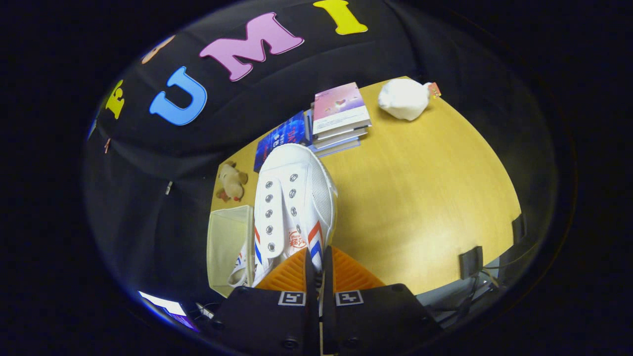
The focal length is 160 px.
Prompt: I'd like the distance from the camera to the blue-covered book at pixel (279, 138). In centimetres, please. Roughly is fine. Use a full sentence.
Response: The estimated depth of the blue-covered book at pixel (279, 138) from the camera is 54 centimetres.

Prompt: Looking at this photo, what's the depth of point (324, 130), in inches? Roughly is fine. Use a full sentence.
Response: Point (324, 130) appears at a camera distance of 16 inches.

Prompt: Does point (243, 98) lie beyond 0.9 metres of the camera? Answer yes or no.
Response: No.

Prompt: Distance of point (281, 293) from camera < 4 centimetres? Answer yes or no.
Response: No.

